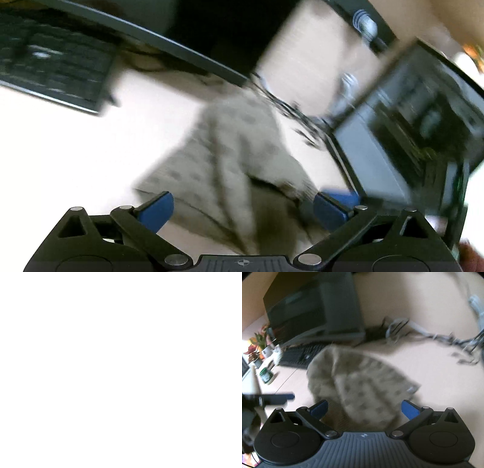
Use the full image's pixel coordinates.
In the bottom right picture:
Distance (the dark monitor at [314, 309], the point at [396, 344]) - 13 inches
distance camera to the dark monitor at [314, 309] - 12 inches
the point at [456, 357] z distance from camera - 12 inches
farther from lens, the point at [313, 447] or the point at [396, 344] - the point at [396, 344]
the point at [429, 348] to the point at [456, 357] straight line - 4 inches
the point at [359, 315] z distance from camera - 10 inches
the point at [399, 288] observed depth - 12 inches
